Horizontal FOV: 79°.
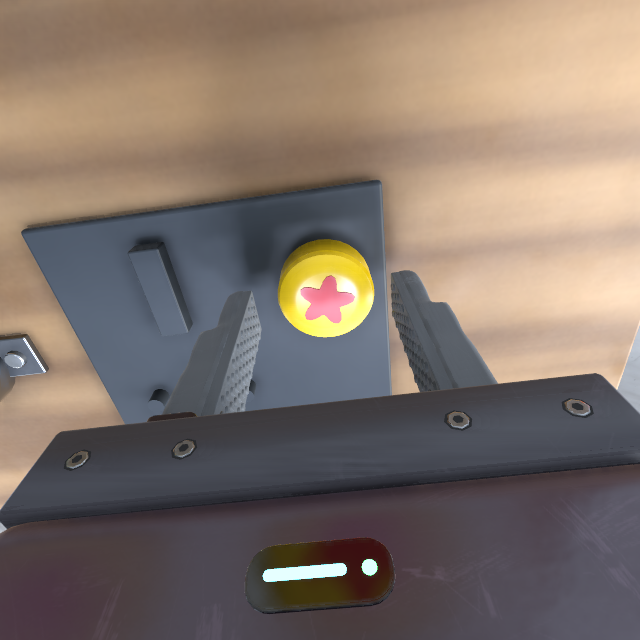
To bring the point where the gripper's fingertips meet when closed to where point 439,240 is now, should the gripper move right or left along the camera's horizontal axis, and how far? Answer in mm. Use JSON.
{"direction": "right", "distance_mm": 54}

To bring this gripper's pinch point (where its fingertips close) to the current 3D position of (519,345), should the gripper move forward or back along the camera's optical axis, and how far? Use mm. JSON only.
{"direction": "forward", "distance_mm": 48}

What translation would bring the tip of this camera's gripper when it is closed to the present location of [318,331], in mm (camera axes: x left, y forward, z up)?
(2, 14, -13)

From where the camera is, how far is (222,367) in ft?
0.379

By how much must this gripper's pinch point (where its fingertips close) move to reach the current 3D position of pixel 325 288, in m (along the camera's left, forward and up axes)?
(-0.001, 0.001, 0.006)

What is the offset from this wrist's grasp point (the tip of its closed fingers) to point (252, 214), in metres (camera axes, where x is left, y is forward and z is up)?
(0.031, 0.004, 0.038)

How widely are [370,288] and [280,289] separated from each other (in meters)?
0.039

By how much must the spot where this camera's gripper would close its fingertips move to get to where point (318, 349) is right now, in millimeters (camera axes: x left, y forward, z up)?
(2, 41, -23)

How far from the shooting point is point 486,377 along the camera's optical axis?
9.6 centimetres

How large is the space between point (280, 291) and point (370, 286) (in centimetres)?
3.9

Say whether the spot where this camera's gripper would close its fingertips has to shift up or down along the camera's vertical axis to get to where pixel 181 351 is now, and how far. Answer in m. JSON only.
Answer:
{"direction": "down", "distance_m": 0.024}

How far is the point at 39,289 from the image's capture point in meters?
0.190

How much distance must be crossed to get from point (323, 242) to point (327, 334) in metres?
0.042

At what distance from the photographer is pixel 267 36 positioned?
5.49 inches

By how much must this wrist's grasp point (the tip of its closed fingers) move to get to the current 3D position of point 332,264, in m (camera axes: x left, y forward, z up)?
(-0.004, -0.003, 0.015)

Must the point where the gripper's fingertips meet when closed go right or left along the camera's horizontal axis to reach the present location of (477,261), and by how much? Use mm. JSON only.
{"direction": "right", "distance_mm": 74}

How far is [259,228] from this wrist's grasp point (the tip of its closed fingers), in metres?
0.044

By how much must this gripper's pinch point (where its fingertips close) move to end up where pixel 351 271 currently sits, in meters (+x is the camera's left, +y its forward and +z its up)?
(-0.012, -0.001, 0.013)

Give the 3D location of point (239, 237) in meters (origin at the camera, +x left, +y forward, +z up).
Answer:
(0.036, 0.173, 0.037)

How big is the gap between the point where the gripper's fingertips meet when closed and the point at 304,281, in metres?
0.012
